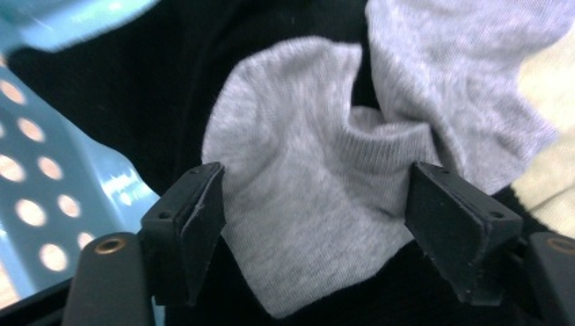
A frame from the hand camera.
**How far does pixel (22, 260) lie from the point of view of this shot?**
8.0 cm or so.

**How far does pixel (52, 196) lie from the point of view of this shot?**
9.9 cm or so.

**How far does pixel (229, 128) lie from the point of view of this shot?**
9.5 cm or so.

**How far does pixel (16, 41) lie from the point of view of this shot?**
12.0 cm or so.

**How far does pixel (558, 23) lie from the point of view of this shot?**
11.0 cm or so.

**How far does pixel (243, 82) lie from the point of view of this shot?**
9.7 cm or so.

